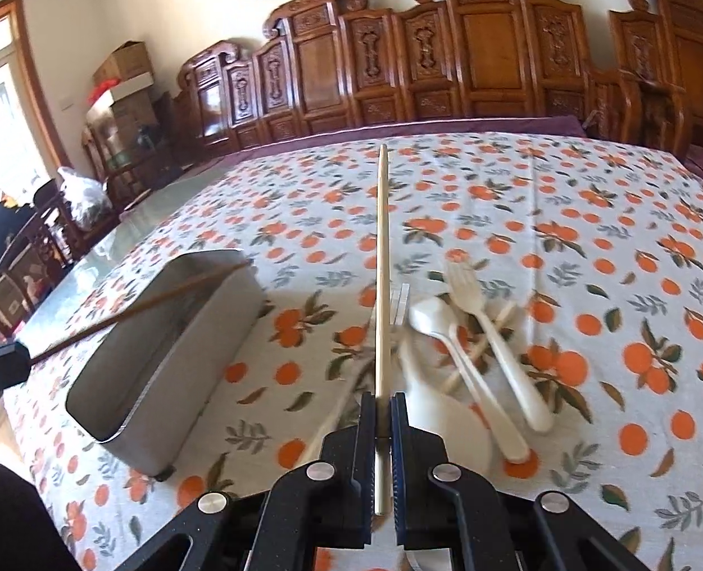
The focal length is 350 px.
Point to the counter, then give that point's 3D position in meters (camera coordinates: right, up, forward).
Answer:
(664, 288), at (0.261, 0.006, 0.202)

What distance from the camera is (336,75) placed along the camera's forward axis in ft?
4.104

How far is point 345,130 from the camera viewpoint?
1.305 m

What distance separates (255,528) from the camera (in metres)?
0.063

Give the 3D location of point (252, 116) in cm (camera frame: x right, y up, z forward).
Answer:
(-49.9, 84.0, 152.4)

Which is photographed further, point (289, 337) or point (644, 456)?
point (289, 337)

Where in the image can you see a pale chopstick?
(382, 254)

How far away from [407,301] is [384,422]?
170mm

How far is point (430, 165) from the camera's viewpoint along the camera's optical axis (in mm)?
491

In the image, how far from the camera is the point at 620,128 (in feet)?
1.756

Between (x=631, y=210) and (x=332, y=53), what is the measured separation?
1.333 m

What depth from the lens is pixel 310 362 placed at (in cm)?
25.0

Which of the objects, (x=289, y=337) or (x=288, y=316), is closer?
(x=289, y=337)

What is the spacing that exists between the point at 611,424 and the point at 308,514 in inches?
7.19

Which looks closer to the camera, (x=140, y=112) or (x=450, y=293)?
(x=450, y=293)

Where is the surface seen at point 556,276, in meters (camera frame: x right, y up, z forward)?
(0.167, 0.010, 0.249)

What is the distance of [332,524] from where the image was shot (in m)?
0.062

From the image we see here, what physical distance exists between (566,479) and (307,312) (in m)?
0.234

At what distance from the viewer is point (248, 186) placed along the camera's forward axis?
25.70 inches
